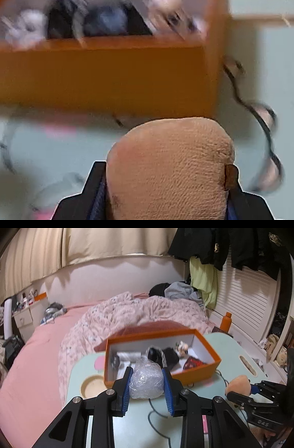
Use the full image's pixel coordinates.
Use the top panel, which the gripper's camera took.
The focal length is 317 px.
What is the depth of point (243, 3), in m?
0.290
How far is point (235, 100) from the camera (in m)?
0.215
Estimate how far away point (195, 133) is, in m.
0.101
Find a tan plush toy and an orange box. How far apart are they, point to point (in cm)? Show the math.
Tan plush toy: at (171, 196), depth: about 9.2 cm
Orange box: at (100, 74), depth: about 20.8 cm
Gap in the image plane: about 6.3 cm
Depth gap = 20.8 - 9.2 = 11.6 cm
Total distance = sqrt(gap in the image plane^2 + depth gap^2) = sqrt(6.3^2 + 11.6^2) = 13.2 cm
